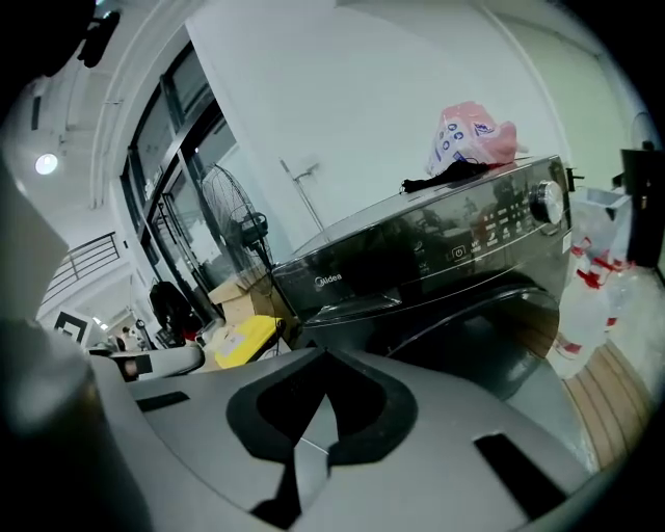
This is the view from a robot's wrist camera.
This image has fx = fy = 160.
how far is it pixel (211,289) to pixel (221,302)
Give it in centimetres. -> 86.2 centimetres
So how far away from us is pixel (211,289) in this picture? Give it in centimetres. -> 189.7 centimetres
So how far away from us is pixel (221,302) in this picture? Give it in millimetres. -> 1313 millimetres
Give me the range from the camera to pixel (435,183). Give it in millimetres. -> 296 millimetres
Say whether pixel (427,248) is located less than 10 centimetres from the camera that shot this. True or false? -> false
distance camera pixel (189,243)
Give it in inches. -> 66.3 inches
